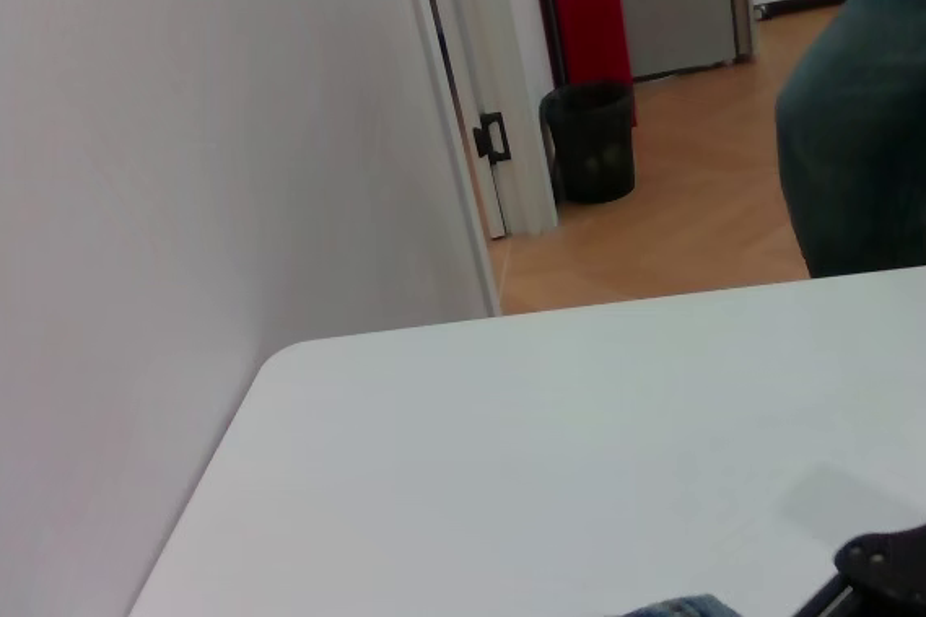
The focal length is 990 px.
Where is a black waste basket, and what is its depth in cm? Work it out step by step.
Location: (588, 116)
Endpoints: (587, 84), (589, 202)
Size in the image = sqrt((589 - 587)^2 + (202 - 84)^2) = 118 px
Real size ≈ 30.8 cm
Distance = focal length * real size / size in the image = 990 * 30.8 / 118 = 258.4 cm
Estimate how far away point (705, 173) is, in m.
2.606
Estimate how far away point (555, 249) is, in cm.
242.4
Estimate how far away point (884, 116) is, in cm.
110.8
